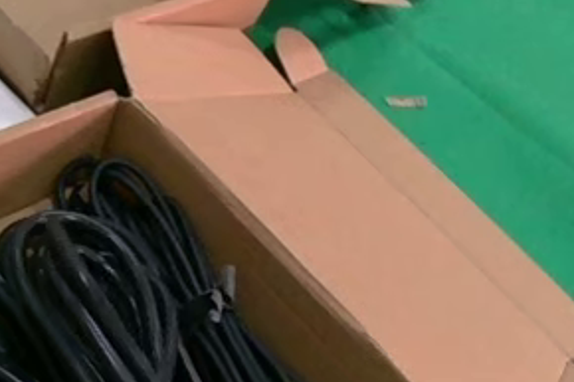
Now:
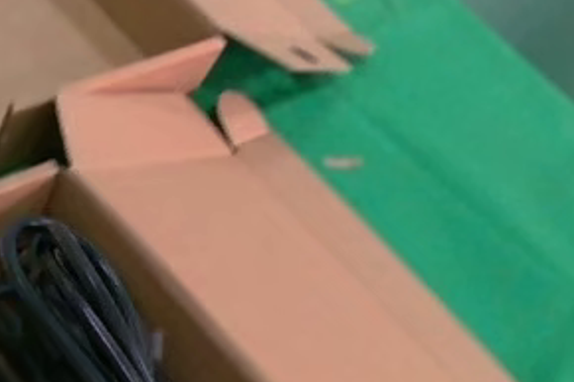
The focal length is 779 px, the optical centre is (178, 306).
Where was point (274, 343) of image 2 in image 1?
[352, 278]
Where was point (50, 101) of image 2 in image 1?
[106, 30]
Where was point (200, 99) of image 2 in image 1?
[257, 37]
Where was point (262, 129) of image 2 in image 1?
[321, 68]
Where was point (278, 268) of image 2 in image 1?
[348, 205]
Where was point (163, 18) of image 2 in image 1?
out of view
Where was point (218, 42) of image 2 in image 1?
out of view
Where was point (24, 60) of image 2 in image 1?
out of view
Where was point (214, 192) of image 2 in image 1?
[277, 129]
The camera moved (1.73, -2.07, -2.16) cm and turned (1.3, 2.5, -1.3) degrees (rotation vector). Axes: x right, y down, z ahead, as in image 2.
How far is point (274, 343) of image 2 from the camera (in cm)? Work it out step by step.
In image 1: (352, 278)
Lens distortion: small
Without the rotation = (352, 278) rotated by (-1.3, -2.5, 1.3) degrees = (317, 299)
Disparity in y = 299 - 343 = -44 px
Pixels from centre = 299 - 306 = -7 px
Depth = (focal length · move down - pixels from centre · move ahead) / disparity = (779 · (-2.07) - (-7) · (-2.16)) / (-44) = (-1612.53 - 15.12) / (-44) = -1627.65 / (-44) = 37.0 cm
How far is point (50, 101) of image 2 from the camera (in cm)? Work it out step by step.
In image 1: (106, 30)
Lens distortion: small
Without the rotation = (106, 30) rotated by (-1.3, -2.5, 1.3) degrees = (78, 47)
Disparity in y = 47 - 101 = -54 px
Pixels from centre = 47 - 306 = -259 px
Depth = (focal length · move down - pixels from centre · move ahead) / disparity = (779 · (-2.07) - (-259) · (-2.16)) / (-54) = (-1612.53 - 559.44) / (-54) = -2171.97 / (-54) = 40.2 cm
